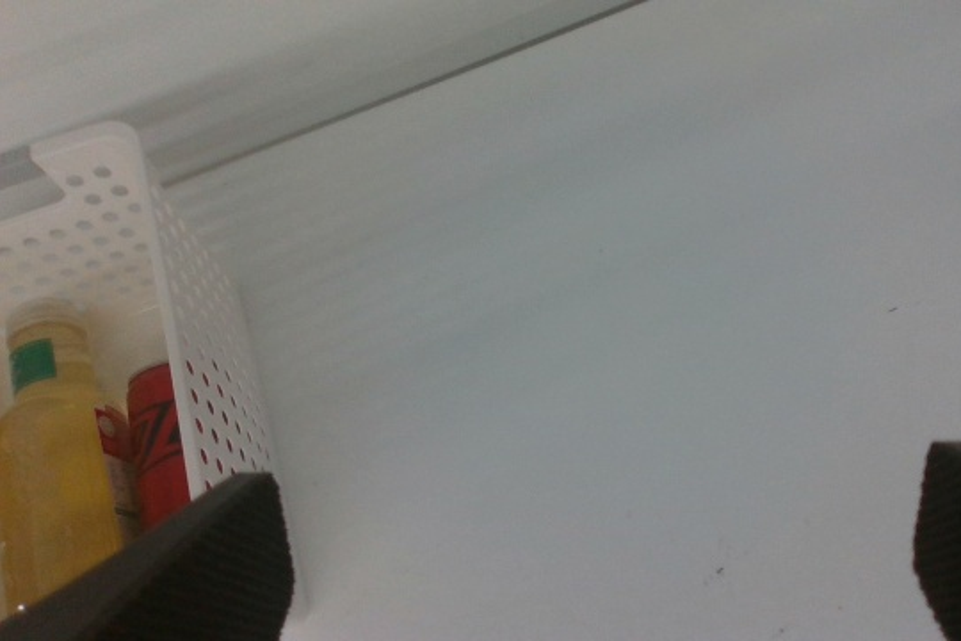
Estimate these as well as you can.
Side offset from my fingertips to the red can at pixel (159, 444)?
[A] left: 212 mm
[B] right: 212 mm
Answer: [A] left: 212 mm
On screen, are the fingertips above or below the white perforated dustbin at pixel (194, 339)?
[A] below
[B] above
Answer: [A] below
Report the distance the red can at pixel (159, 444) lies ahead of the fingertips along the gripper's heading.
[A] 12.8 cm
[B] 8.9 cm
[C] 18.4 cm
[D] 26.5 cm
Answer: [D] 26.5 cm
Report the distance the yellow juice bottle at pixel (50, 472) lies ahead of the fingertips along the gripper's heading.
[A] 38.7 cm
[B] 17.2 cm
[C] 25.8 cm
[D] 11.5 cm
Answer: [C] 25.8 cm
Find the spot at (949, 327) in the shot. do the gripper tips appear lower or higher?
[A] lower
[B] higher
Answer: [A] lower
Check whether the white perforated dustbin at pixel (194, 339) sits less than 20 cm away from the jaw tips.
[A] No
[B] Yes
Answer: [A] No
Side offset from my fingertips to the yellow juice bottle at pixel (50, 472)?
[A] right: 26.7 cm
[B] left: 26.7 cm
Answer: [B] left: 26.7 cm
